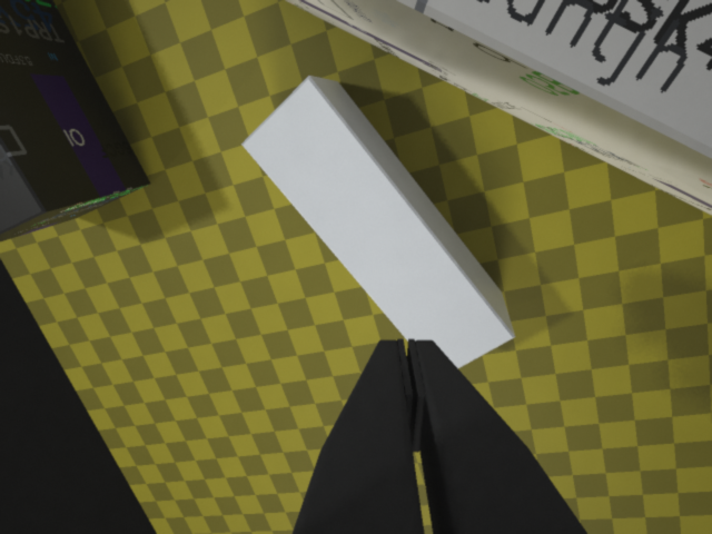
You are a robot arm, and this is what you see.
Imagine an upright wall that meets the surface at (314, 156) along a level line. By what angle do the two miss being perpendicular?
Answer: 0°.
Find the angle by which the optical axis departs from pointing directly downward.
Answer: 24°.
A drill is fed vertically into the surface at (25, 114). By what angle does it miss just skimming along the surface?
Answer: 0°.
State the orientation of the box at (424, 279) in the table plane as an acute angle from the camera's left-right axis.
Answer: 50°.
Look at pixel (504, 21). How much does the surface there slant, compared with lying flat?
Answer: 0°.
